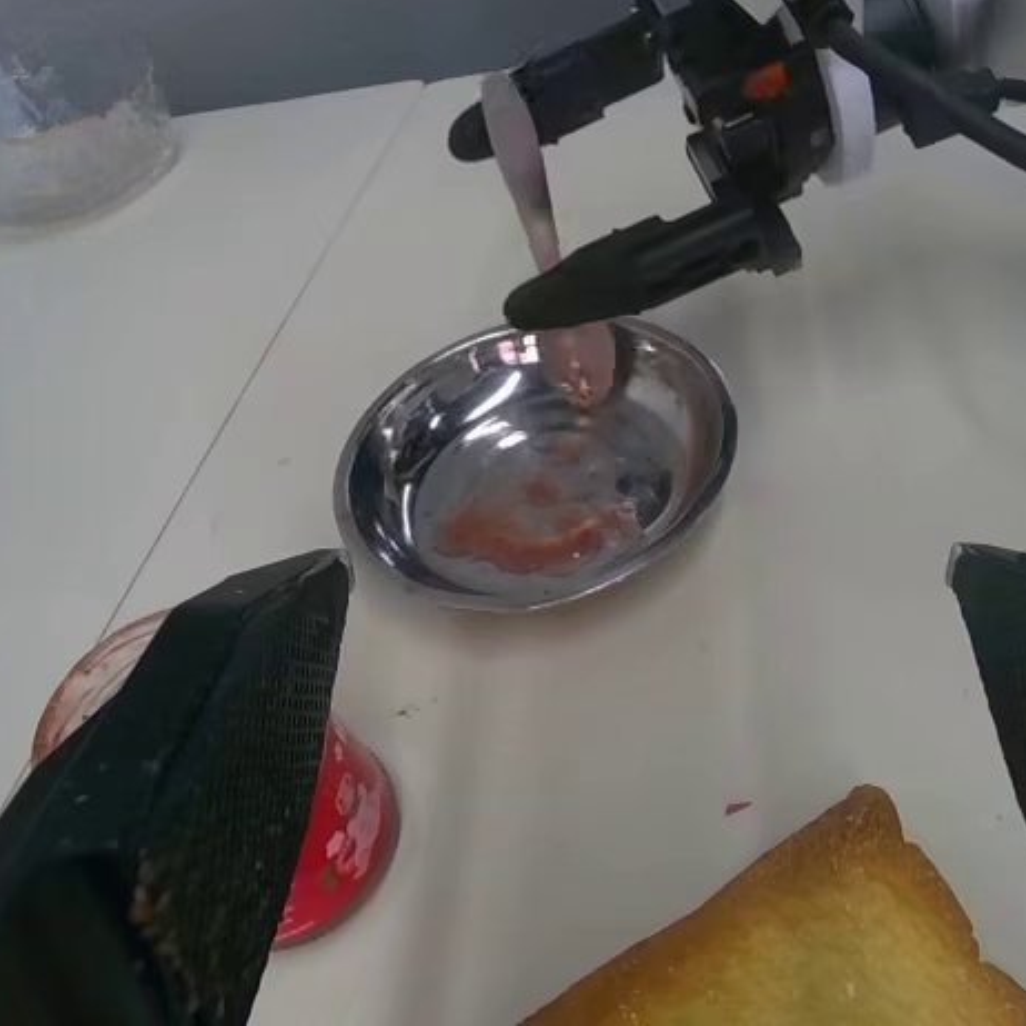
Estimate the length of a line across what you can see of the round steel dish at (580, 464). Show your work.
Physical span ≈ 13.7 cm
Endpoints: (337, 482), (733, 454)
Apparent span = √((733 − 337)² + (482 − 454)²) = 397 px
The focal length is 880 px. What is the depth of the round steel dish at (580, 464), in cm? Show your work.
Depth = focal length × physical span / apparent span = 880 × 13.7 / 397 = 30.4 cm
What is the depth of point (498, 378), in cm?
34.5
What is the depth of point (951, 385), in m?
0.313
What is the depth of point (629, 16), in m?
0.273
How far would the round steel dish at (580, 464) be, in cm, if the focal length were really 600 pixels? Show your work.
Depth = focal length × physical span / apparent span = 600 × 13.7 / 397 = 20.7 cm
